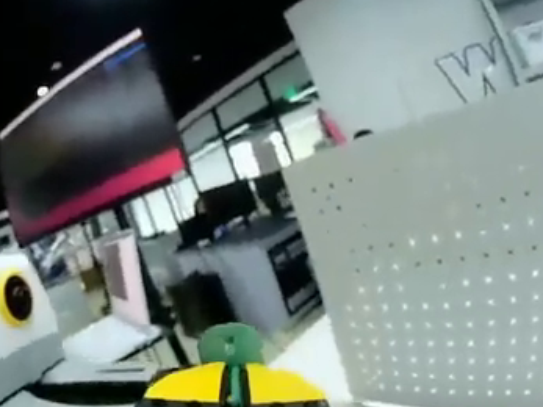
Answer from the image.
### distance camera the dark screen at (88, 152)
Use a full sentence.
In camera coordinates, the dark screen at (88, 152) has a depth of 0.655 metres.

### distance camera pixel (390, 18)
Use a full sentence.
In camera coordinates, pixel (390, 18) has a depth of 2.417 metres.

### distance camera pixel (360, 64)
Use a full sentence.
In camera coordinates, pixel (360, 64) has a depth of 2.597 metres.

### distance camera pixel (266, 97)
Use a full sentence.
In camera coordinates, pixel (266, 97) has a depth of 4.202 metres.

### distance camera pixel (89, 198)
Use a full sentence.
In camera coordinates, pixel (89, 198) has a depth of 0.670 metres.

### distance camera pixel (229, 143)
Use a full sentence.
In camera coordinates, pixel (229, 143) has a depth of 4.836 metres.

